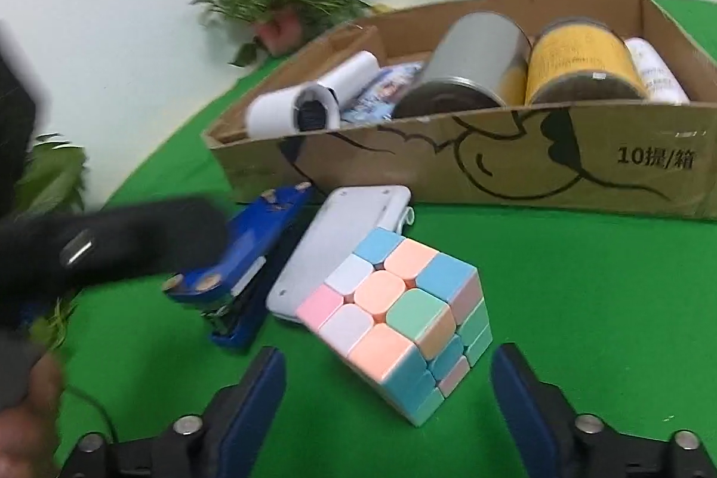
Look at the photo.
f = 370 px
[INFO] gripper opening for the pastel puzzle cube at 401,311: 79 mm.
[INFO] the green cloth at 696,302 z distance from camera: 149 mm.
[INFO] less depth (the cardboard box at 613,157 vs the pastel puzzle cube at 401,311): The pastel puzzle cube.
